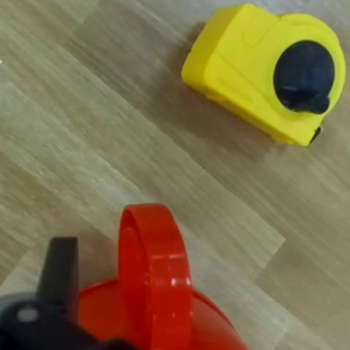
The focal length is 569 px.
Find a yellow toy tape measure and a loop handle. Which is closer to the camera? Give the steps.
Yellow toy tape measure: pixel (245, 74), depth ~ 24.1 cm
Loop handle: pixel (170, 287), depth ~ 18.9 cm
Depths: 18.9 < 24.1
Closer: loop handle
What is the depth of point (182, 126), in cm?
27.4
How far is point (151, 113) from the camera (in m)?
0.271
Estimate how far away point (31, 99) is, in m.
0.260
